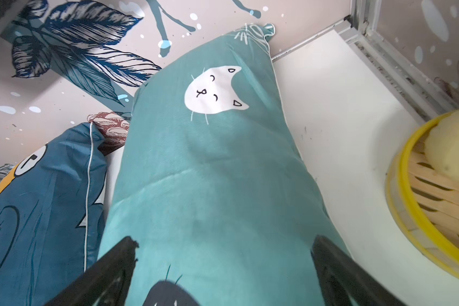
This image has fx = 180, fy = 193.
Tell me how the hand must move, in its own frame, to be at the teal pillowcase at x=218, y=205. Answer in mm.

left: 6 mm, then down: 29 mm, then forward: 57 mm

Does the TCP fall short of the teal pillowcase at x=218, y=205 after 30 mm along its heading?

yes

